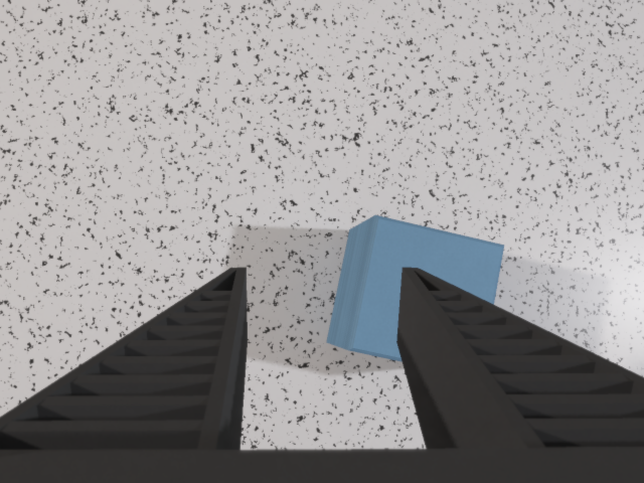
<question>Which lies at a shorter distance from the camera: the spot at (28, 24) or the block @ (380, 278)?</question>
<answer>the block @ (380, 278)</answer>
<question>Estimate how far the block @ (380, 278) lies from the spot at (202, 140) in the physical scene. In cm, please.</question>
<answer>approximately 9.1 cm</answer>
<question>What's the distance from my viewpoint to the spot at (128, 204) in cm?</question>
<answer>approximately 24.1 cm</answer>
<question>From the camera, how far is the spot at (202, 140) in cm?</question>
<answer>approximately 24.8 cm</answer>
<question>Is the spot at (461, 20) more than 60 cm from where the picture was taken?</question>
<answer>no</answer>
<question>Tell me the distance from the viewpoint to the spot at (375, 377). In cm, please.</question>
<answer>approximately 25.0 cm</answer>
<question>what is distance of the spot at (353, 10) to the camera
In cm, please.</question>
<answer>approximately 26.3 cm</answer>
